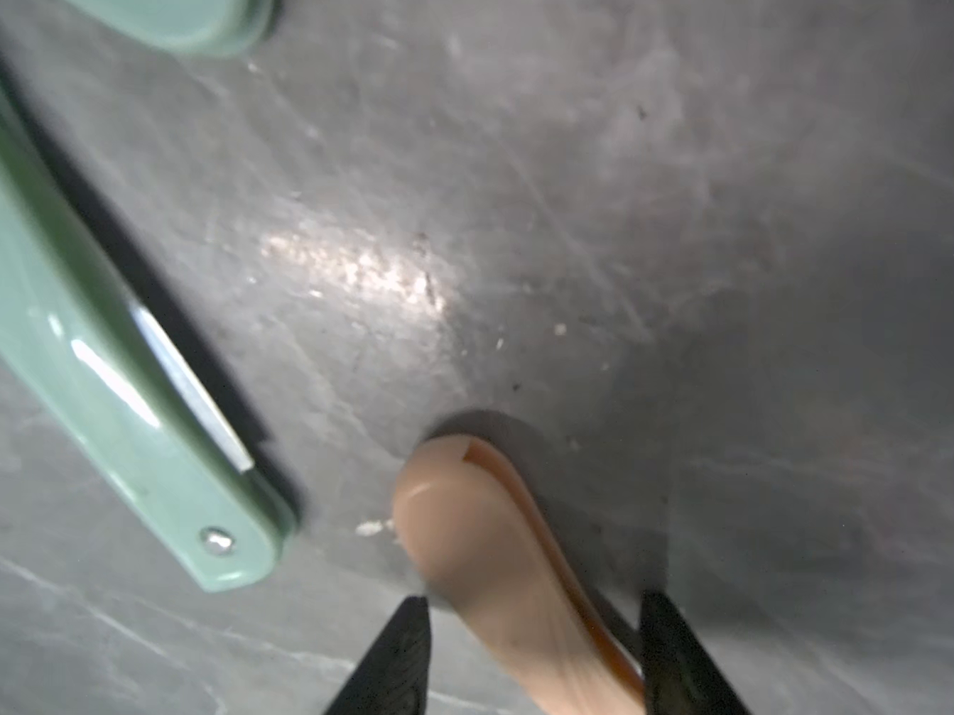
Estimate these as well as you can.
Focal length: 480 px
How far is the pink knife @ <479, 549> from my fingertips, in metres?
That's about 0.025 metres.
